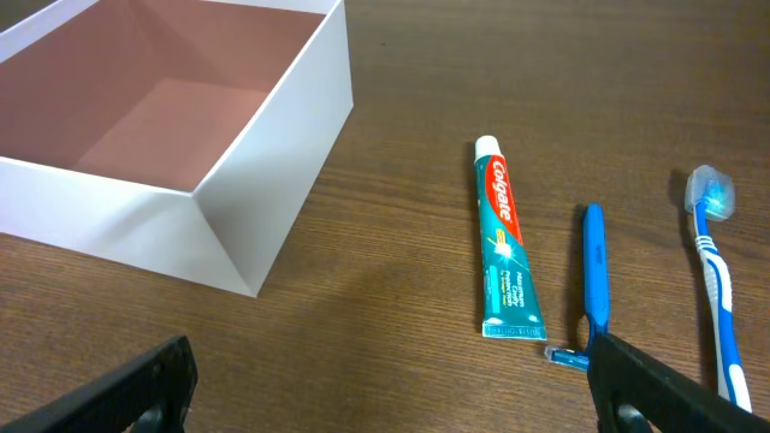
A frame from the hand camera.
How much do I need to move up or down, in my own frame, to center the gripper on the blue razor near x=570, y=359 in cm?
down 7.6

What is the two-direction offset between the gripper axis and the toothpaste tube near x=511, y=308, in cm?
right 7.0, then down 6.2

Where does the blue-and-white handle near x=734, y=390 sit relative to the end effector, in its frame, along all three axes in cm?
right 16.7, then down 8.1, then forward 6.2

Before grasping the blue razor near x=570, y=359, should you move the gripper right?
Yes.

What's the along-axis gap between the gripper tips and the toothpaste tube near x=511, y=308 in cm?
9.9

